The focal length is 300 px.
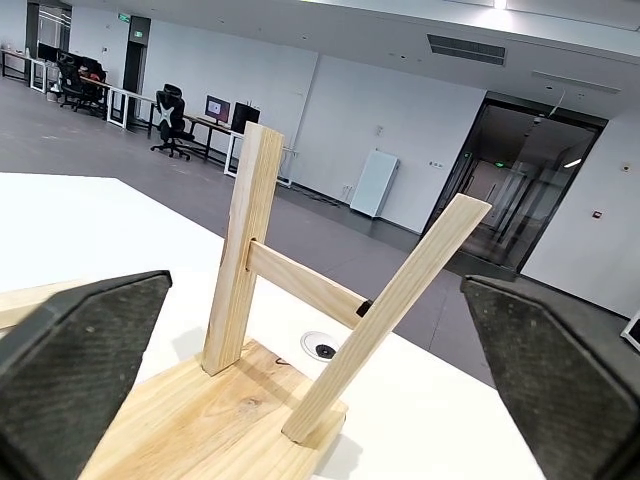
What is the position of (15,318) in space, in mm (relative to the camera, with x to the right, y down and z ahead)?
(-270, 53, 267)

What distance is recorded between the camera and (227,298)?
0.842ft

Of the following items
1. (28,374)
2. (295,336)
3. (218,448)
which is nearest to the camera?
(28,374)

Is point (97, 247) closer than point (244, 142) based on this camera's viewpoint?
No

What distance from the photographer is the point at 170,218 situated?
63.1cm

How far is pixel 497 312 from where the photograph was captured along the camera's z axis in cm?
7.9

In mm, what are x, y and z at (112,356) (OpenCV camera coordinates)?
(-46, 22, 68)

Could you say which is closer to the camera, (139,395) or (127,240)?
(139,395)

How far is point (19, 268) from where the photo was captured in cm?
33.9

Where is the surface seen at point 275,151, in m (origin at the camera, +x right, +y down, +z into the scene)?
(-0.036, -0.088, 0.250)

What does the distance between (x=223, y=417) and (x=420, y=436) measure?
202 mm

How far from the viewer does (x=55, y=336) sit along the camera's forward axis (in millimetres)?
53

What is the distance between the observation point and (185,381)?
0.247 meters

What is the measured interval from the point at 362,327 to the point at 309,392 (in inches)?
2.70

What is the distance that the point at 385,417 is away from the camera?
316mm

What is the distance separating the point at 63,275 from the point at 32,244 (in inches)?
3.56

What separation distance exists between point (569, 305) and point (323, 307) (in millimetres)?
178

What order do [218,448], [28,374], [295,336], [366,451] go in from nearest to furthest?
[28,374] < [218,448] < [366,451] < [295,336]

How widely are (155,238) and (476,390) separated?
551mm

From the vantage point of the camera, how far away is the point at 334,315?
0.751 feet

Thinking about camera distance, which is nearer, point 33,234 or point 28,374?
point 28,374

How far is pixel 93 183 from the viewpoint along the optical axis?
66.8cm

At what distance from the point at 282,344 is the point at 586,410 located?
1.108ft
